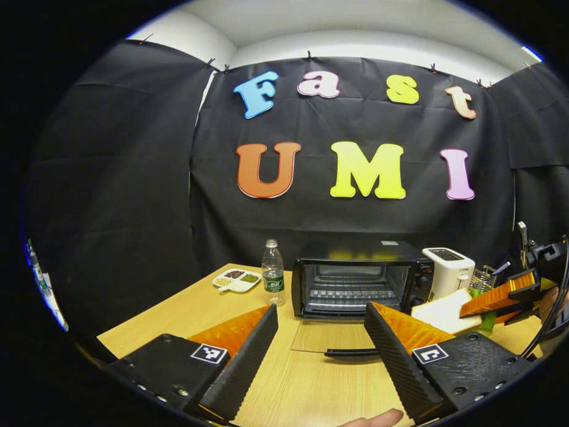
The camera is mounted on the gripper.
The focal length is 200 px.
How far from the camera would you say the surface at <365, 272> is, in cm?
approximately 58 cm
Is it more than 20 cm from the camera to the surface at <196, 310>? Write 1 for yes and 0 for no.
1
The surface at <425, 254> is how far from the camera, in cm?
approximately 49 cm
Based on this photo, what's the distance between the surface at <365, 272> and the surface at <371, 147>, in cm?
approximately 64 cm
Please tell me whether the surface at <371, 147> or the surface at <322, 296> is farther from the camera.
the surface at <371, 147>
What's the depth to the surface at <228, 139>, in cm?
approximately 93 cm
